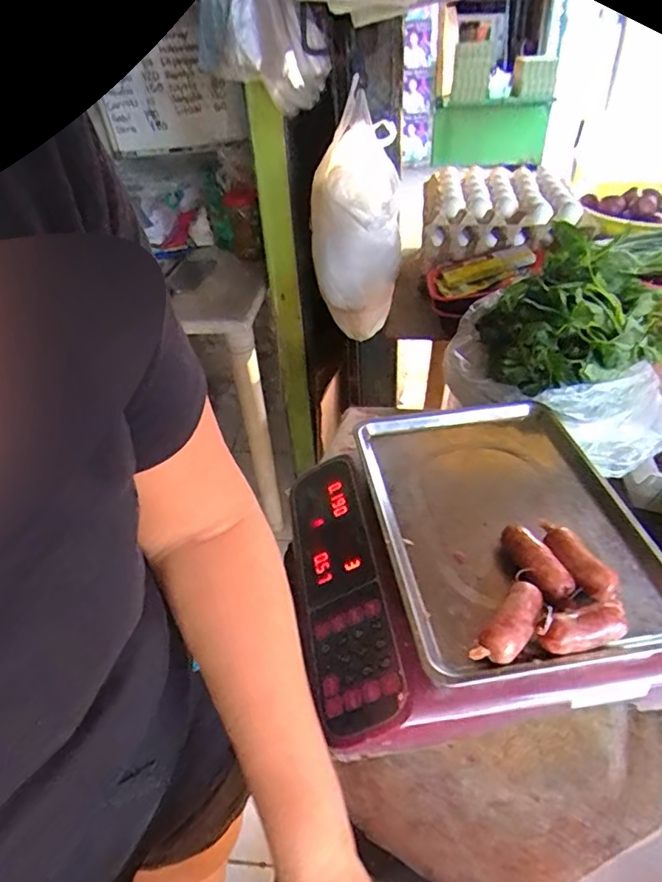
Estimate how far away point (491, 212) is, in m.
1.02
